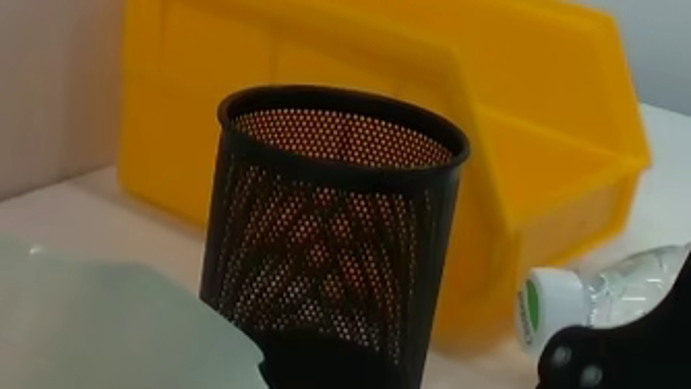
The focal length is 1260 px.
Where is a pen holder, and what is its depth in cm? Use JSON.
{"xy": [334, 185], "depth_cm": 37.0}
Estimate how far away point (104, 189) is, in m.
0.589
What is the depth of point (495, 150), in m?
0.603
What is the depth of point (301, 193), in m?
0.372
